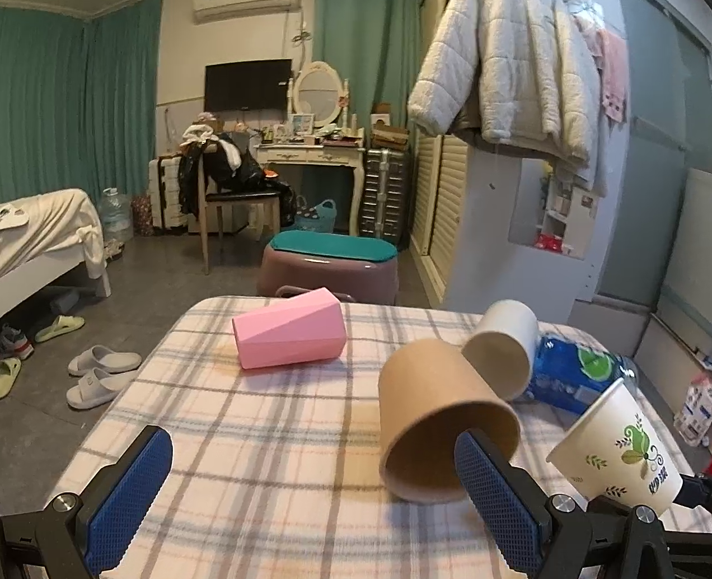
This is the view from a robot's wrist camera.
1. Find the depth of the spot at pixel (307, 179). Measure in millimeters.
2427 millimeters
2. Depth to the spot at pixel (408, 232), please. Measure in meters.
2.513 meters
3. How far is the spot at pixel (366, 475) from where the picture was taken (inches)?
8.4 inches
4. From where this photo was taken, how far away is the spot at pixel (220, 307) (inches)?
16.2 inches
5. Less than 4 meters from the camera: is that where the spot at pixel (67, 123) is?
Yep
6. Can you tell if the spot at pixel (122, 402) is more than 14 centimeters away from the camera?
Yep
